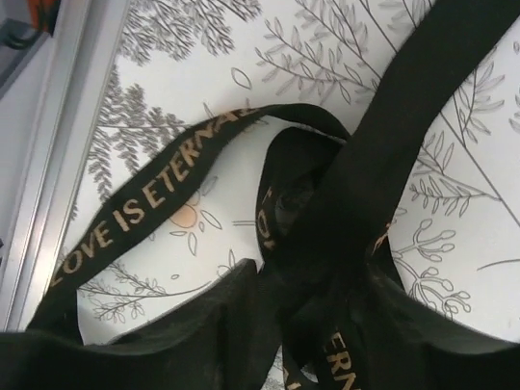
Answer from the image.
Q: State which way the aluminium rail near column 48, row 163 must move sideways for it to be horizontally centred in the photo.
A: right
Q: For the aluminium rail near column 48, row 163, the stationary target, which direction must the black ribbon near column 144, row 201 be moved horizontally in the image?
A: left
